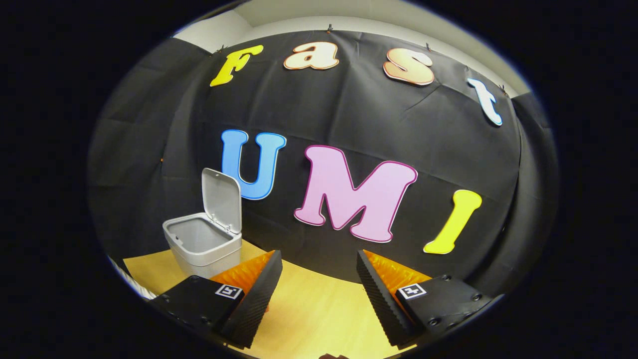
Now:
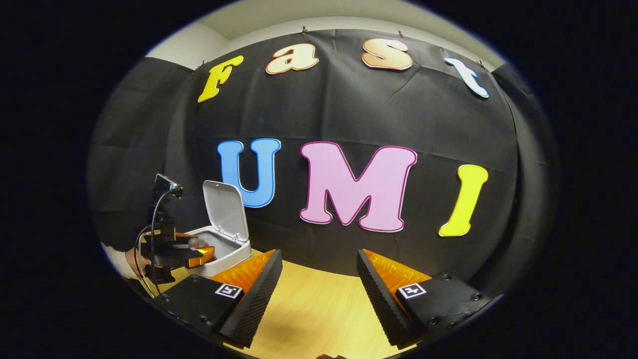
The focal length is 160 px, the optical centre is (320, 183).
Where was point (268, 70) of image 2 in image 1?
[286, 64]
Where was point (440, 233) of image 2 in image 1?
[424, 249]
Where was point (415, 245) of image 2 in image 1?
[399, 257]
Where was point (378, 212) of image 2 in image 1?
[370, 222]
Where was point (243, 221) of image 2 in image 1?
[239, 213]
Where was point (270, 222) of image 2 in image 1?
[263, 216]
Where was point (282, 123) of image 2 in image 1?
[291, 121]
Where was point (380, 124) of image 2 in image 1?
[388, 138]
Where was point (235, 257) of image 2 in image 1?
[226, 248]
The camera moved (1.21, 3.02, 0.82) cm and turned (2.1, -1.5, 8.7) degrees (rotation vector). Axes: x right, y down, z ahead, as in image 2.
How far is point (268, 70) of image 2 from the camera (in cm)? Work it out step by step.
Match in image 1: (286, 64)
Lens distortion: too large to triangulate
Depth by eye: about 48.2 cm
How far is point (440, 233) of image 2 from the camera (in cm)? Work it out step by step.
Match in image 1: (424, 249)
Lens distortion: too large to triangulate
Depth by eye: about 42.4 cm
